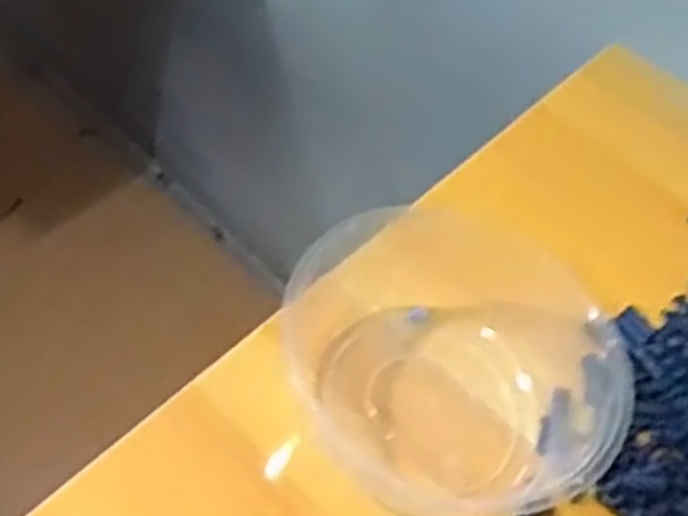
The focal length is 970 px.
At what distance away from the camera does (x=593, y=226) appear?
0.54 metres

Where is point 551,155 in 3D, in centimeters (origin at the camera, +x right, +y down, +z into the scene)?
(11.5, -6.0, 56.6)

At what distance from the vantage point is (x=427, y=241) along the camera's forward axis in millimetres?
502

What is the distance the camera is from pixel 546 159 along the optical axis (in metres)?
0.56

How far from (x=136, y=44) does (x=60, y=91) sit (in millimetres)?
111

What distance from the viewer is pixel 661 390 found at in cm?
47.7

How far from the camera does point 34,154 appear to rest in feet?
3.62

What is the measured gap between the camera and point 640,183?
56.8 centimetres

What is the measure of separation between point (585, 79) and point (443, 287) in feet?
0.70

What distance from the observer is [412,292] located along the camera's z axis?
481 millimetres

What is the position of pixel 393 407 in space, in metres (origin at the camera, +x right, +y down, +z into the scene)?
(0.019, 0.066, 0.448)

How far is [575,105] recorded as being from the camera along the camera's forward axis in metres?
0.60

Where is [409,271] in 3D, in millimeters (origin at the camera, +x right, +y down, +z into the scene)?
(30, 5, 488)

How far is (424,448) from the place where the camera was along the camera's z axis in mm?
439

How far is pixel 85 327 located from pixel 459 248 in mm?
727
